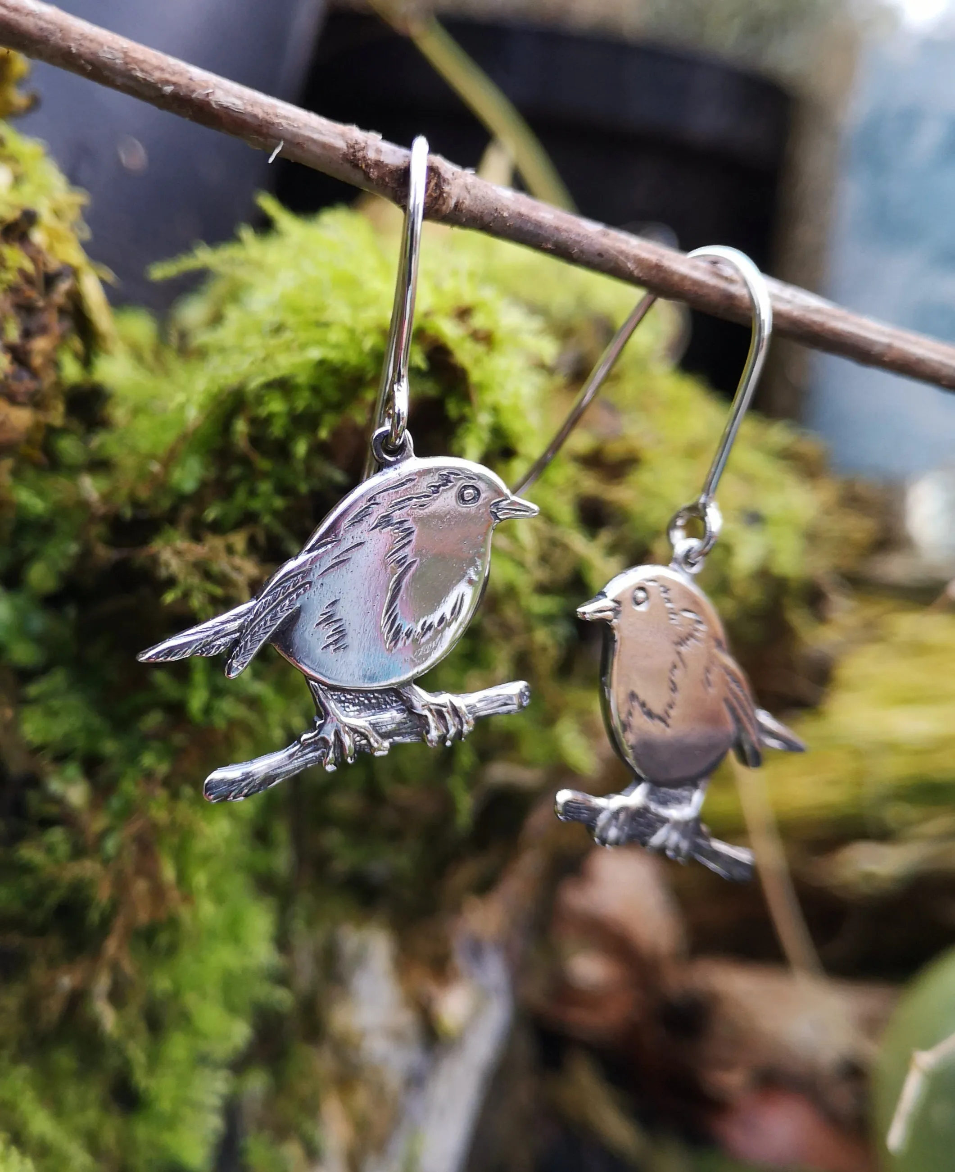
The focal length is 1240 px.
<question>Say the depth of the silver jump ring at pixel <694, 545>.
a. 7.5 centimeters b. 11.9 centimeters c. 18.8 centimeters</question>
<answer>a</answer>
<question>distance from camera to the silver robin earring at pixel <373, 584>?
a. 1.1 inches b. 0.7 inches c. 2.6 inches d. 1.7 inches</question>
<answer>c</answer>
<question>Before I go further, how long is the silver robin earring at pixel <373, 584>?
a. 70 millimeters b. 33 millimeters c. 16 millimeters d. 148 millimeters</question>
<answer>b</answer>
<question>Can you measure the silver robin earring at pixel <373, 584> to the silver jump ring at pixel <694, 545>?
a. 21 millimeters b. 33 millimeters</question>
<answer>a</answer>
